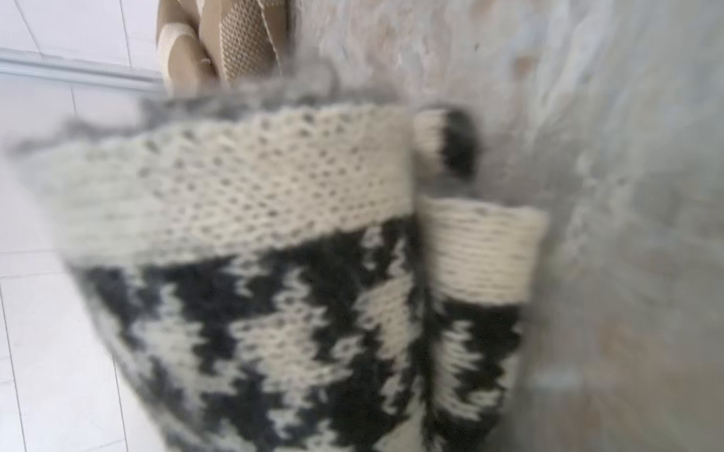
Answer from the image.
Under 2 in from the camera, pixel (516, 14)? no
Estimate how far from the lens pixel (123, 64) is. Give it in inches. I'd say 28.4 in.
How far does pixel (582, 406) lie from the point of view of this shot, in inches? The camera is 2.5 in from pixel (582, 406).
